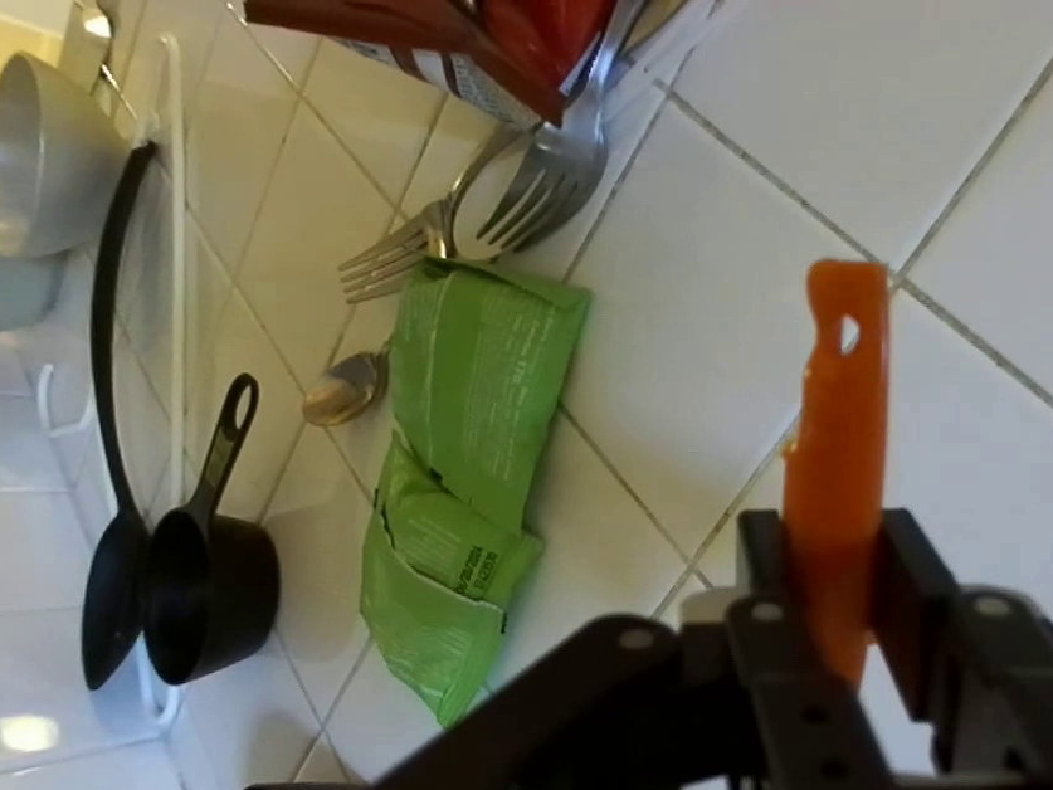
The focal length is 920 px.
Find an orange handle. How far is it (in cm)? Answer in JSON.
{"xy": [839, 448], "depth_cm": 15.7}
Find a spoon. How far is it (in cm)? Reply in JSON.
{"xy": [347, 391], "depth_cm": 42.3}
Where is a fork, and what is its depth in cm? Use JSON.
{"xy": [549, 193], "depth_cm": 33.7}
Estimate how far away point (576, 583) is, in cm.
34.5
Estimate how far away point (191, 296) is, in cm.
57.0
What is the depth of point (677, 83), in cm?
31.6
